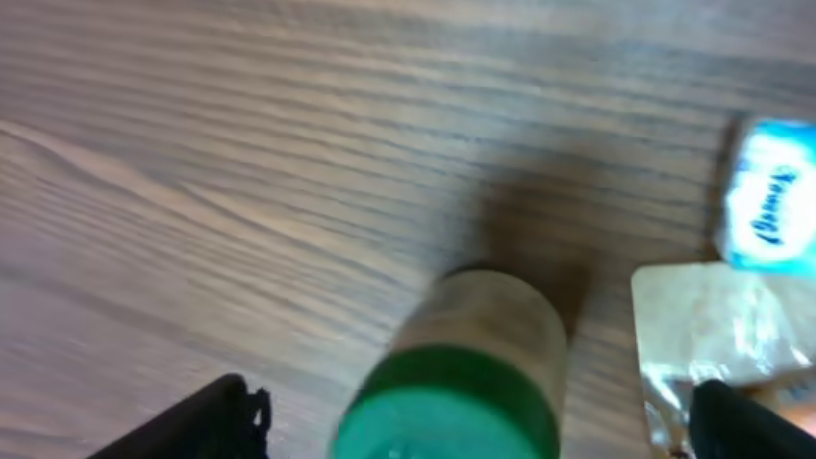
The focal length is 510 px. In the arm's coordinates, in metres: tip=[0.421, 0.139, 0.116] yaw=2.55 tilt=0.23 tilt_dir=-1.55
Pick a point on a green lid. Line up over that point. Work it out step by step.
Green lid: pixel (446, 434)
Going straight down, the gripper lands at: (525, 233)
Gap right in the image ≈ -0.011 m
Gap up in the image ≈ -0.021 m
Image right, in the arm's axes = (cos(yaw), sin(yaw)) = (cos(2.55), sin(2.55)) = (-0.830, 0.558)
Image up, in the arm's axes = (-sin(yaw), cos(yaw)) = (-0.558, -0.830)
Move = gap right × image right + gap up × image up = -0.011 × (-0.830, 0.558) + (-0.021) × (-0.558, -0.830) = (0.021, 0.011) m
Target = tip + move = (0.421, 0.139) + (0.021, 0.011) = (0.442, 0.150) m
Distance to move = √(0.021² + 0.011²) = 0.024 m
Lined up before moving (within 0.02 m)? 0.024 ≥ 0.02, so no
